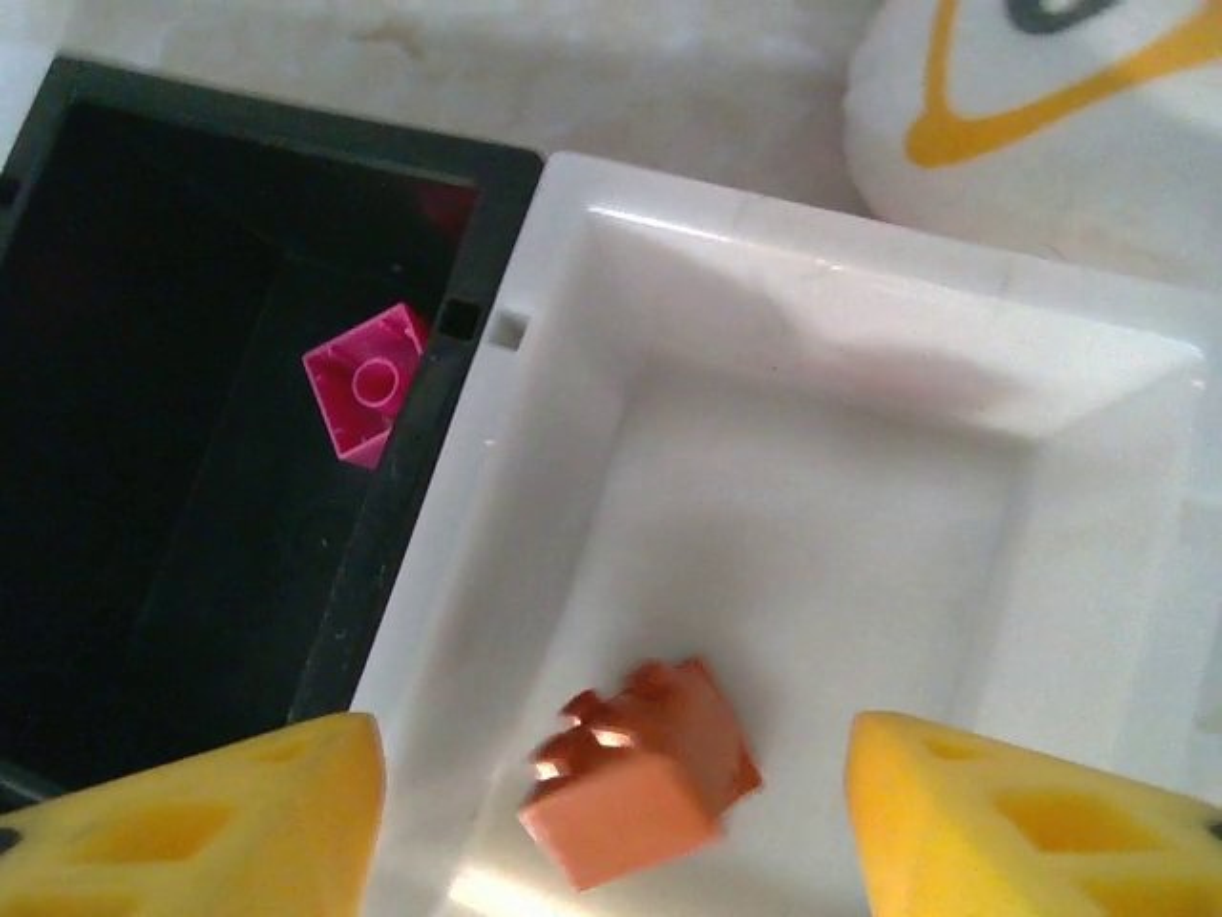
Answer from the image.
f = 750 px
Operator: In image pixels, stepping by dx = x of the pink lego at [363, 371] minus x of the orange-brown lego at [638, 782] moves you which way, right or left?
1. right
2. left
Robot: 2
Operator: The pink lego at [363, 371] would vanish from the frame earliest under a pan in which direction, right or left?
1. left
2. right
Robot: 2
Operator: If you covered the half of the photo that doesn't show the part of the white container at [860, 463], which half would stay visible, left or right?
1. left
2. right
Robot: 2
